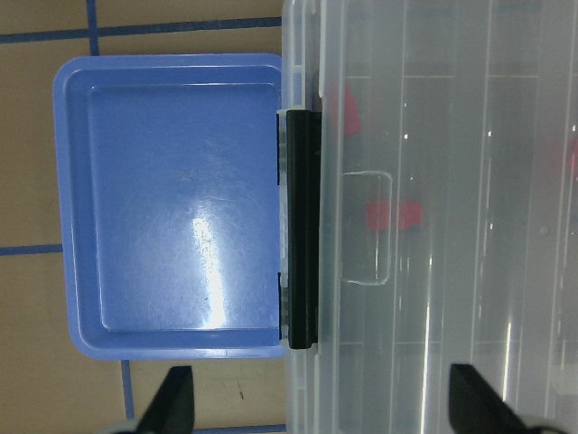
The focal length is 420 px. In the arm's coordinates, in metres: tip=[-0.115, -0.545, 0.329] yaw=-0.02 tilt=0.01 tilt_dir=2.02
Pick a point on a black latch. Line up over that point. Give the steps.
Black latch: at (303, 122)
Where the gripper would land: (308, 275)
Gap right in the picture ≈ -0.002 m
Gap up in the picture ≈ 0.114 m
Picture right, in the arm's axes = (cos(yaw), sin(yaw)) = (cos(-0.02), sin(-0.02)) = (1.000, -0.020)
Picture up, in the arm's axes = (-sin(yaw), cos(yaw)) = (0.020, 1.000)
Move = gap right × picture right + gap up × picture up = -0.002 × (1.000, -0.020) + 0.114 × (0.020, 1.000) = (0.000, 0.114) m
Target = tip + move = (-0.115, -0.545) + (0.000, 0.114) = (-0.115, -0.431) m
Length of the move = √(0.000² + 0.114²) = 0.114 m
Lined up to begin with (within 0.02 m)? 0.114 ≥ 0.02, so no
